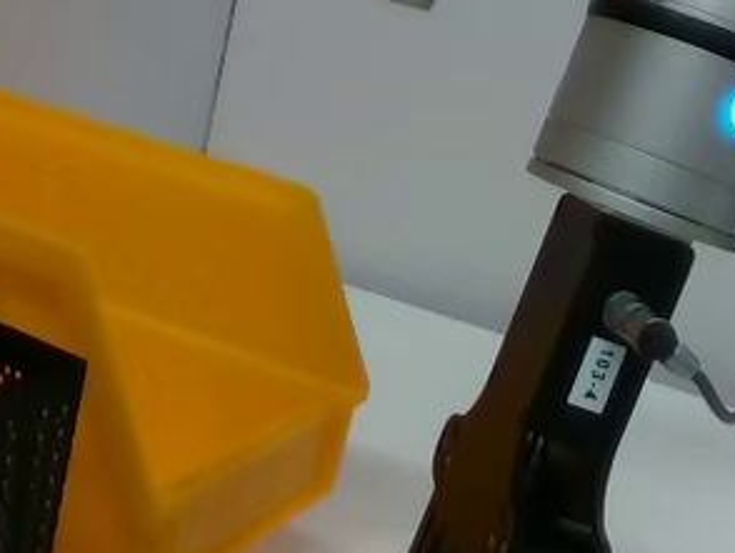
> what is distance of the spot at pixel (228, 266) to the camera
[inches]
20.4
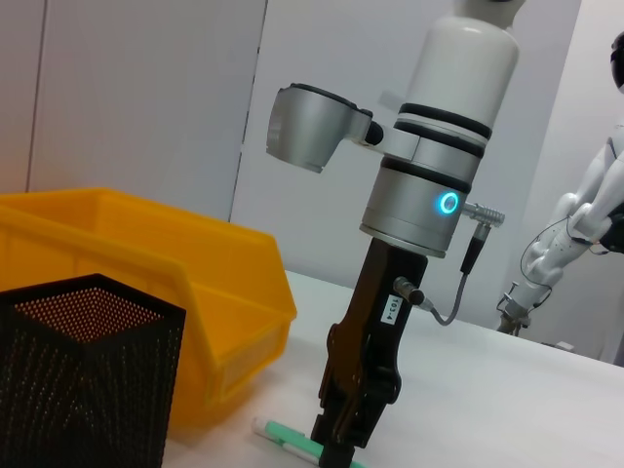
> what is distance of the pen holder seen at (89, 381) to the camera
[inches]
11.0
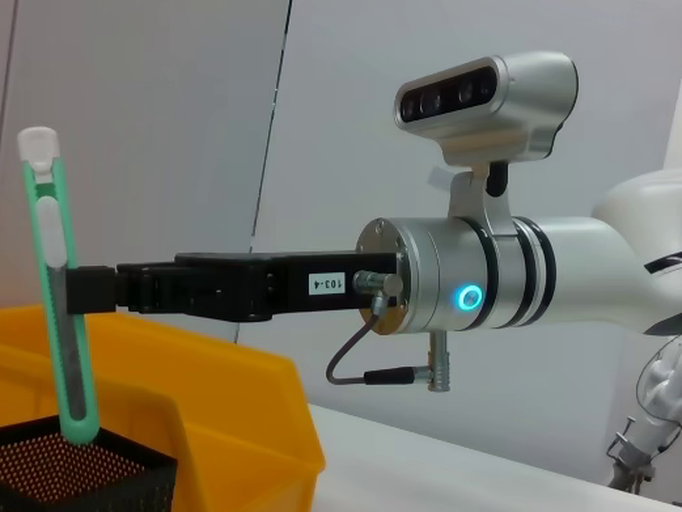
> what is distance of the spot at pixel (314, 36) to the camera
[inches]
34.9
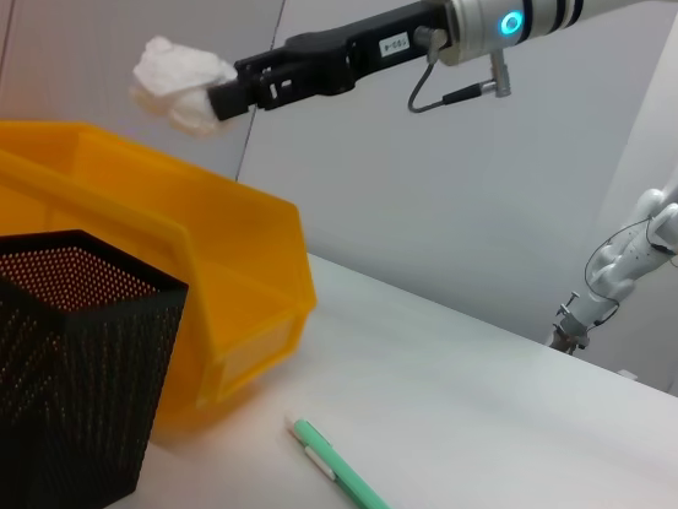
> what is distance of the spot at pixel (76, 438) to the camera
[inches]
12.3
